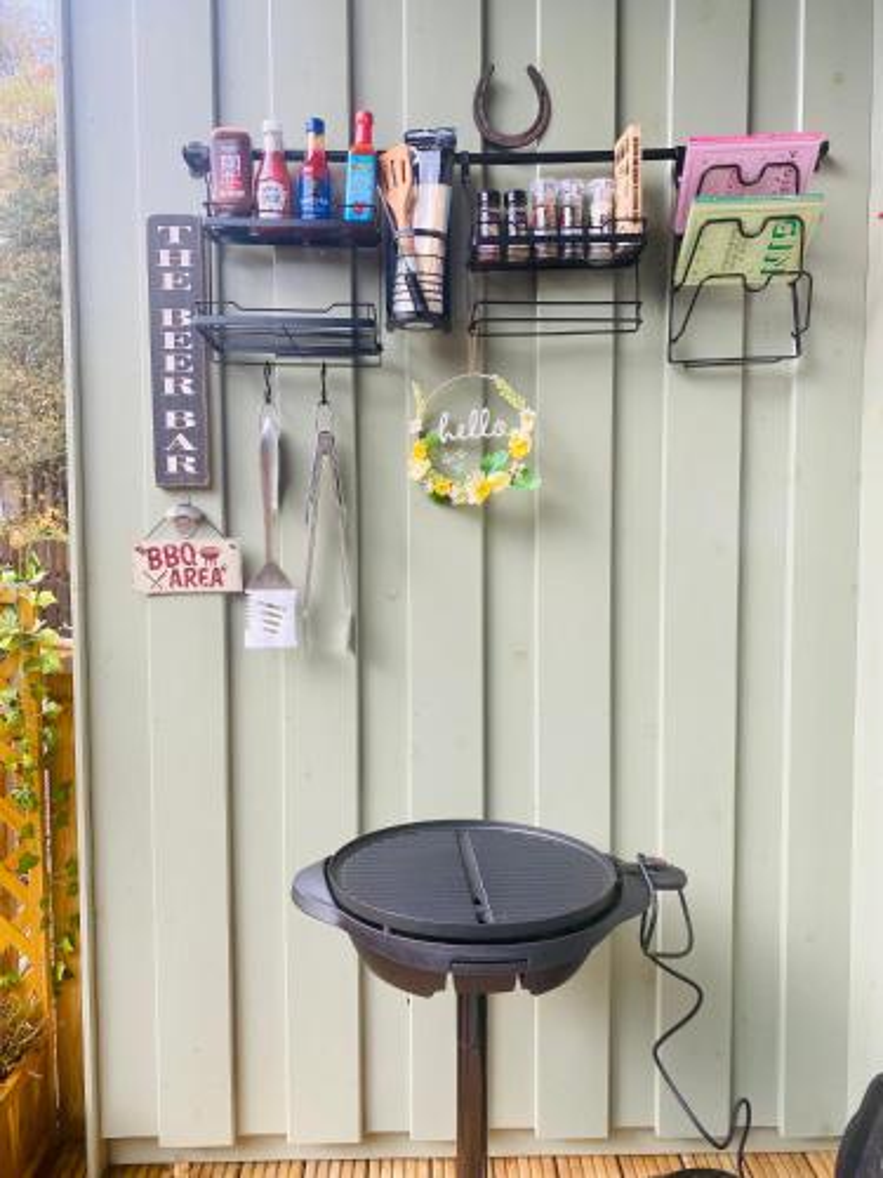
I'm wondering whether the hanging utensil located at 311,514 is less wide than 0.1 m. yes
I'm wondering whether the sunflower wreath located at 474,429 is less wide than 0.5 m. yes
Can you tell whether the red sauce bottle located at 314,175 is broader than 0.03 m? yes
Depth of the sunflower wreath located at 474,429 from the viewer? 1.45 m
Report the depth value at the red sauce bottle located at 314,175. 1.34 m
